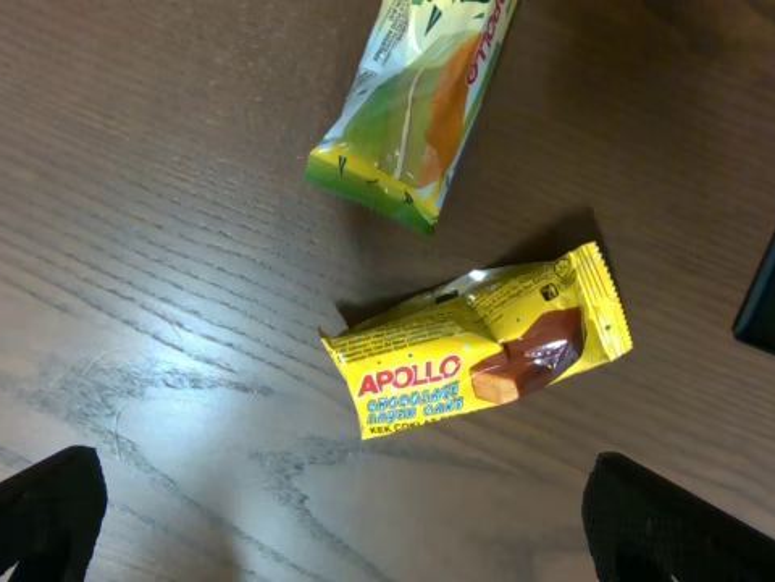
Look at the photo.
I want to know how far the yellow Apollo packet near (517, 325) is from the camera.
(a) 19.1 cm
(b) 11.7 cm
a
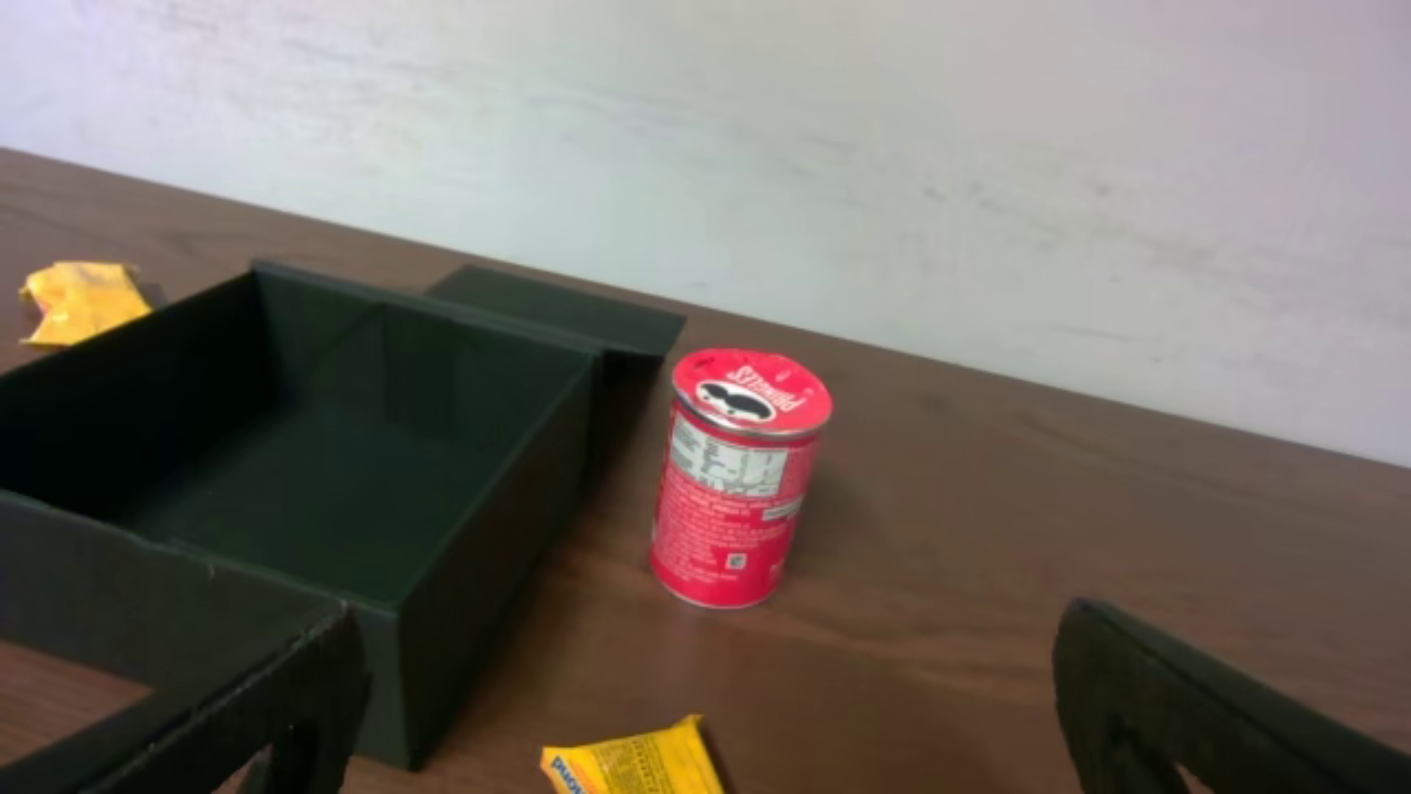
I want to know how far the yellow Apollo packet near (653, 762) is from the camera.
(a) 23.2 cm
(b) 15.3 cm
a
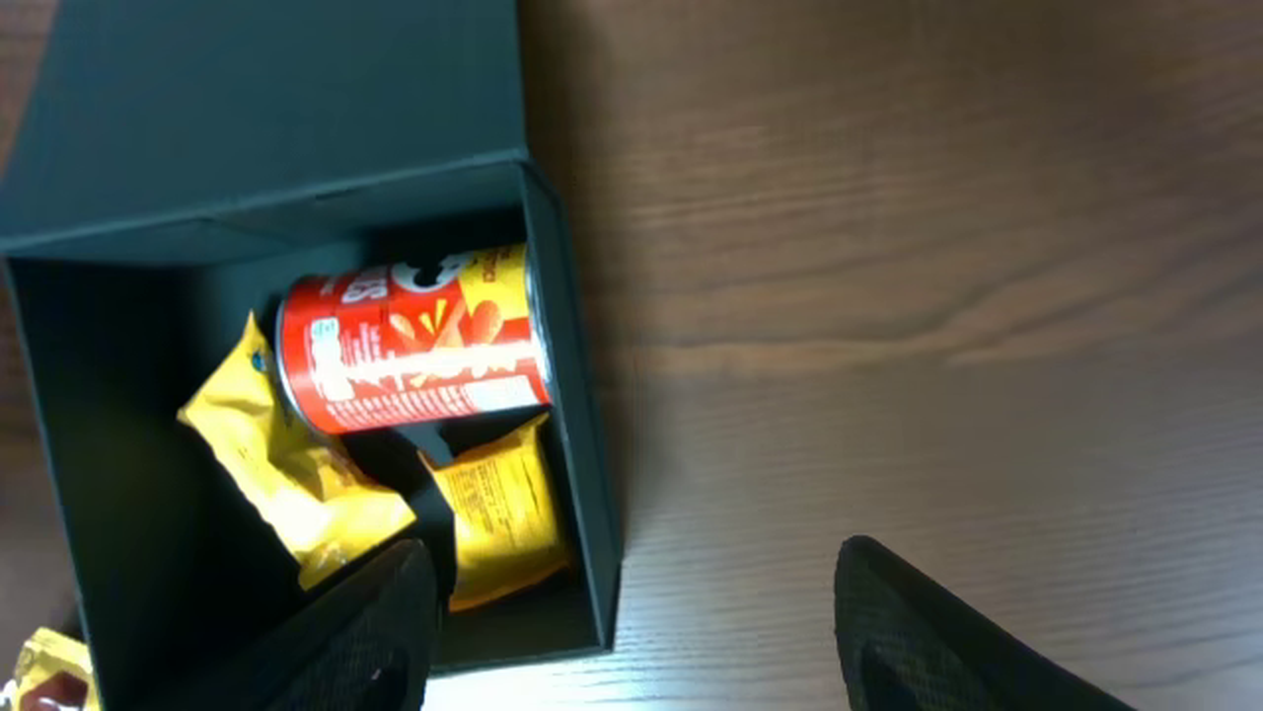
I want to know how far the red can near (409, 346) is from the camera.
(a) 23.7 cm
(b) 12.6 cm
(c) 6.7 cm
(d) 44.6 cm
a
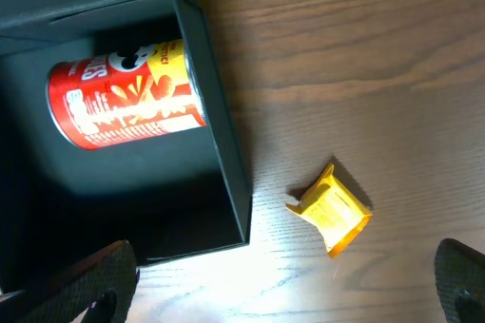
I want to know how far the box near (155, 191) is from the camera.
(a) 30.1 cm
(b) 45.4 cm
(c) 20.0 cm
a
